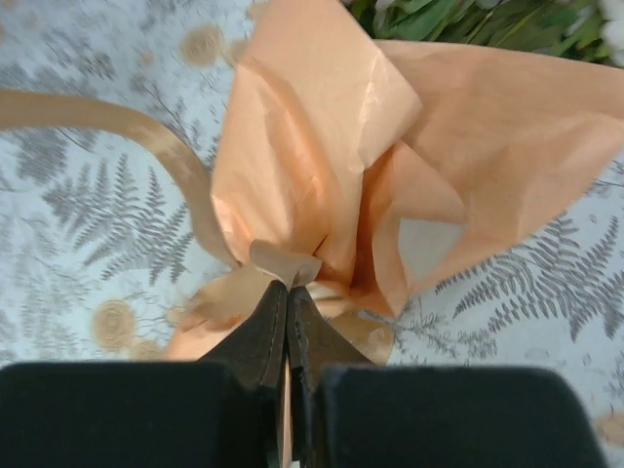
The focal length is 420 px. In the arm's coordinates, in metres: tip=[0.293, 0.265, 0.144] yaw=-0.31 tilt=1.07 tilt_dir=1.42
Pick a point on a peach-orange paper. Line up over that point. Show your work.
Peach-orange paper: pixel (409, 150)
Where the gripper would land: (332, 298)
Gap right in the picture ≈ 0.044 m
Gap up in the picture ≈ 0.068 m
Picture right, in the arm's axes = (cos(yaw), sin(yaw)) = (cos(-0.31), sin(-0.31)) = (0.952, -0.305)
Picture up, in the arm's axes = (-sin(yaw), cos(yaw)) = (0.305, 0.952)
Move = gap right * picture right + gap up * picture up = 0.044 * (0.952, -0.305) + 0.068 * (0.305, 0.952) = (0.063, 0.051) m
Goal = tip + move = (0.293, 0.265) + (0.063, 0.051) = (0.356, 0.316) m
Distance to move = sqrt(0.063^2 + 0.051^2) = 0.081 m
Lined up before moving (within 0.02 m)? 0.081 >= 0.02, so no
